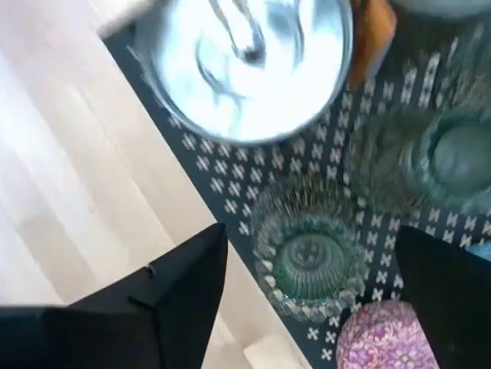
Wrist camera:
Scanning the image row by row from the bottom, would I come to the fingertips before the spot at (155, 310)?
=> No.
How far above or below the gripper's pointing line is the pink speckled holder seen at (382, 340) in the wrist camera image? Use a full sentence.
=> The end-effector-frame vertical offset from the gripper line to the pink speckled holder seen at (382, 340) comes out to 80 mm down.
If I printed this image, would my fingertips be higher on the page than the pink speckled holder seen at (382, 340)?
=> Yes.
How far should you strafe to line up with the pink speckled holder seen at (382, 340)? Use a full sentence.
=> I need to move sideways to line up with the pink speckled holder seen at (382, 340), and the move is 40 mm right.
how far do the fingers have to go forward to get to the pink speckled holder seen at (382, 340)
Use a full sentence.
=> Measured along the approach axis, the fingertips are short of the pink speckled holder seen at (382, 340) by 36 mm.
